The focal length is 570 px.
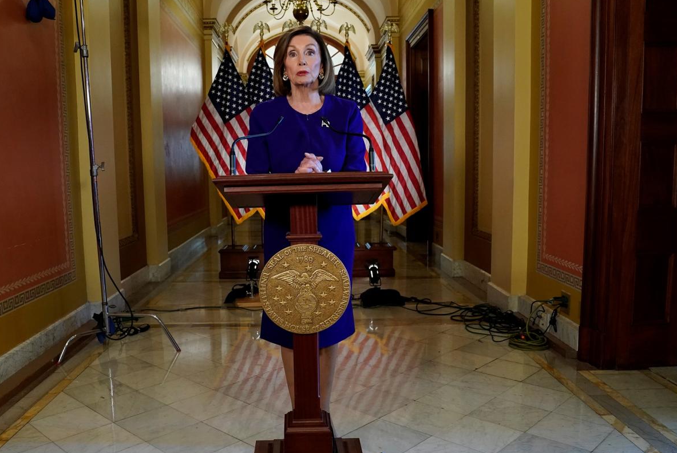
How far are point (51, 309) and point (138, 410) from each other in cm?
142

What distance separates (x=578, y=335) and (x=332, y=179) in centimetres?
252

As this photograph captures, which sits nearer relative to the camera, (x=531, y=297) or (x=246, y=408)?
(x=246, y=408)

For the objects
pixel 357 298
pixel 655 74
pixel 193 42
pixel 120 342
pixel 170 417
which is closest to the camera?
pixel 170 417

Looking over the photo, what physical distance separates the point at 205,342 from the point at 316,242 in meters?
2.48

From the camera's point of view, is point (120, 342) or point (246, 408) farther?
point (120, 342)

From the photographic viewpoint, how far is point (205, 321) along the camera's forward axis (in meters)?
4.62

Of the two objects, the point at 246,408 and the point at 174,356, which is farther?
the point at 174,356

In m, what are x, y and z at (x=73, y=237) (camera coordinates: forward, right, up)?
(4.22, -2.00, -0.08)

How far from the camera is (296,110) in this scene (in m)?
2.05

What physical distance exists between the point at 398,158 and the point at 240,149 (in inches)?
72.1

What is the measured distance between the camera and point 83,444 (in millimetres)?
2440

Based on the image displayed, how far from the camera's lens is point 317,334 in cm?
192

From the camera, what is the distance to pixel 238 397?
299cm

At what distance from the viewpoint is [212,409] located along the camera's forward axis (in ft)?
9.29

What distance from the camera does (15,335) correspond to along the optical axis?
333cm

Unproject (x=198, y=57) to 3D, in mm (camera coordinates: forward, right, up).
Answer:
(10080, -2469, 2982)

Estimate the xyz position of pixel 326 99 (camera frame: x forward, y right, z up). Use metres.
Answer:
(2.08, -0.04, 0.46)

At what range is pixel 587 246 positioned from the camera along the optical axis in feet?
11.3

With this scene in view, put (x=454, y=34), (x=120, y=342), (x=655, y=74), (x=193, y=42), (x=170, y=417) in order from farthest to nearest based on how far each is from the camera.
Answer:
1. (x=193, y=42)
2. (x=454, y=34)
3. (x=120, y=342)
4. (x=655, y=74)
5. (x=170, y=417)

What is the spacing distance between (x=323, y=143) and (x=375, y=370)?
1.84 metres

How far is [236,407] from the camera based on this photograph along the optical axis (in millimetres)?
2857

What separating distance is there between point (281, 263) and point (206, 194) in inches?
362
